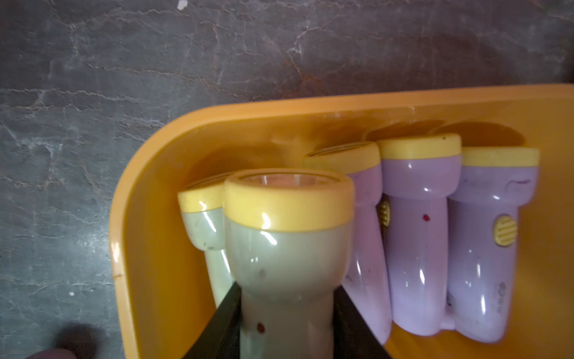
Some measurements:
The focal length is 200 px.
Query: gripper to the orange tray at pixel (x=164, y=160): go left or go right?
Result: left
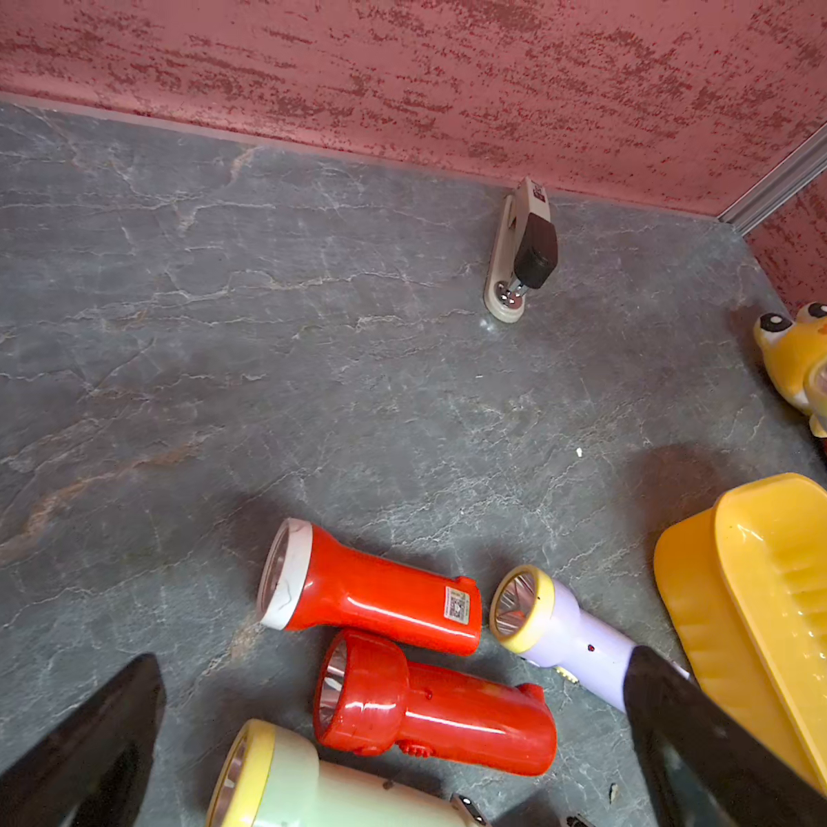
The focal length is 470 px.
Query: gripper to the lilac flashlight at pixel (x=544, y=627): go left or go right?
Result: right
